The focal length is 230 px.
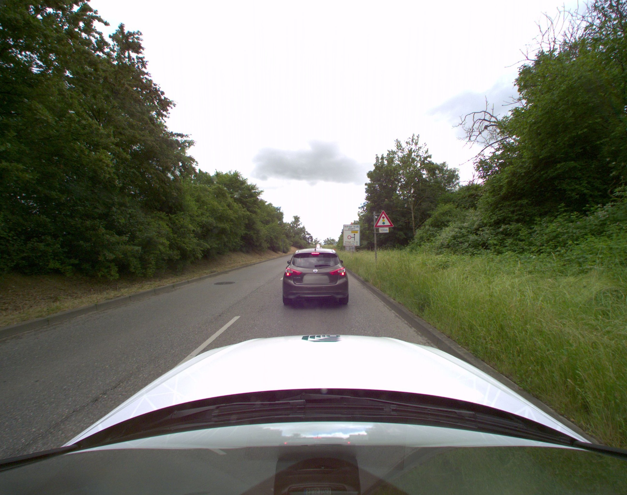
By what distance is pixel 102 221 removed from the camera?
8340 mm

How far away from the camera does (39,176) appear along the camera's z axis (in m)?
5.42

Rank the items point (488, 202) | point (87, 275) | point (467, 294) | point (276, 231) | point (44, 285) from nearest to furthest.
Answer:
point (467, 294) → point (44, 285) → point (87, 275) → point (488, 202) → point (276, 231)

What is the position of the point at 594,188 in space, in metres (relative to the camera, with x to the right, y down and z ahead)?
(11.91, -2.43, 10.11)

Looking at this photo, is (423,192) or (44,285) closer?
(44,285)

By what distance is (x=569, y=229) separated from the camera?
8.60m

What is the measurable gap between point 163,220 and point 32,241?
455 cm

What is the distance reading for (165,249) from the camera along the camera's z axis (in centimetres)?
1024

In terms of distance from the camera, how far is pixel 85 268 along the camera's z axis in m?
7.94

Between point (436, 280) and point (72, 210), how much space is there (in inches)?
437

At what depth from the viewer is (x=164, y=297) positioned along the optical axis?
7.11m

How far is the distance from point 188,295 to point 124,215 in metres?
4.40

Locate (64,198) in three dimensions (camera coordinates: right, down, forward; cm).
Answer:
(-716, -134, 663)

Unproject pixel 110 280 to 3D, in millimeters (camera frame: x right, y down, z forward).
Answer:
(-7413, 1226, 8403)

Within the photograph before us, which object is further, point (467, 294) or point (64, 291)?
point (64, 291)

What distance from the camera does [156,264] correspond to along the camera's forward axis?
10.1 meters

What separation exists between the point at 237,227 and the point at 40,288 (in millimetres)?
11295

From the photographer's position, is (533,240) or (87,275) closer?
(87,275)

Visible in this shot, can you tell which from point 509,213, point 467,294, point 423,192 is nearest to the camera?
point 467,294

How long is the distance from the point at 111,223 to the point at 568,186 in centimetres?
1868

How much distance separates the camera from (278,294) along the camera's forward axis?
774 cm

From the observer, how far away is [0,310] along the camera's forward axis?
16.8 feet

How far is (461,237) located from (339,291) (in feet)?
40.1
